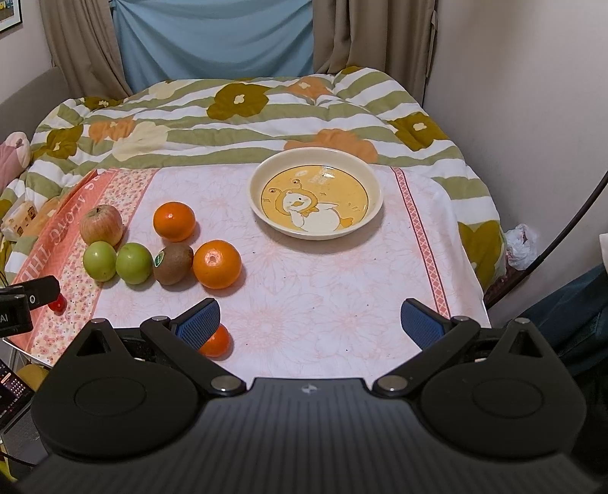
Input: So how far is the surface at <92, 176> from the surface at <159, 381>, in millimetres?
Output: I'd say 630 millimetres.
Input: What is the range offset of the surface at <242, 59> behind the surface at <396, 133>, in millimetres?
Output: 431 millimetres, approximately.
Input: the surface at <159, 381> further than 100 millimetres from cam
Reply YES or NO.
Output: NO.
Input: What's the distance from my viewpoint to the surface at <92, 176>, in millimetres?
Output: About 478 millimetres.
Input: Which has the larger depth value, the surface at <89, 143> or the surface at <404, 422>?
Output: The surface at <89, 143> lies farther out.
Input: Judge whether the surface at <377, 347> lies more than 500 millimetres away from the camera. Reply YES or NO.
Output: NO.
